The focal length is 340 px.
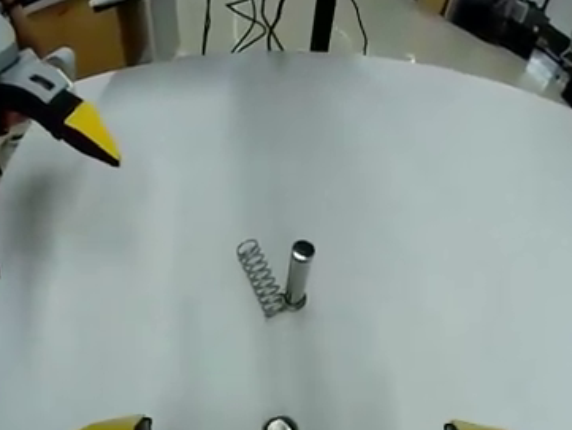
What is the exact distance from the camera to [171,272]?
8.57 inches

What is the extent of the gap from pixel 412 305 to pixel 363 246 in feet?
0.184

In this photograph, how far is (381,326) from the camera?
202 millimetres

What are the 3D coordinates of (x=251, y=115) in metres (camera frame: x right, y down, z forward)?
(-0.036, -0.105, 0.339)

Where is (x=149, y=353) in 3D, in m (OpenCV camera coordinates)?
(-0.084, 0.081, 0.180)

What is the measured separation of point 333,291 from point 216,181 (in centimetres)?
13.1

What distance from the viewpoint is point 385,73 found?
439 mm

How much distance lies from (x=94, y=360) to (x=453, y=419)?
23.3 centimetres

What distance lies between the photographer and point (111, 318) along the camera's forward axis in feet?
0.631

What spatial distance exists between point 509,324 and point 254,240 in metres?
0.204

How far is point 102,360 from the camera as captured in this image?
17.3 centimetres

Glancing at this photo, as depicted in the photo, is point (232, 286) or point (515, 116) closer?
point (232, 286)

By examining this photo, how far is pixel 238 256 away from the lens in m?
0.228

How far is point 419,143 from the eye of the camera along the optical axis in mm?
334

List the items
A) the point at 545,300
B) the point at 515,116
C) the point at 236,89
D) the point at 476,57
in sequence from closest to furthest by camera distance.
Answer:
the point at 545,300 < the point at 236,89 < the point at 515,116 < the point at 476,57

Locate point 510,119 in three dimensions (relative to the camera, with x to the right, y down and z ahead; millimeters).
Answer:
(340, -165, 422)

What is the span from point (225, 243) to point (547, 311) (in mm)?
274

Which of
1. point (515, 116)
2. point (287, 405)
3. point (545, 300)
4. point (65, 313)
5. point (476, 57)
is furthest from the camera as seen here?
point (476, 57)

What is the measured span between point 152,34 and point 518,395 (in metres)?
2.405

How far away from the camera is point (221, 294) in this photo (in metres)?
0.210

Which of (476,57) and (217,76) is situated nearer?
(217,76)

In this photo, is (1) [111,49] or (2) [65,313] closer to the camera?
(2) [65,313]

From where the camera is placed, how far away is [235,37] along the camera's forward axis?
7.882 feet
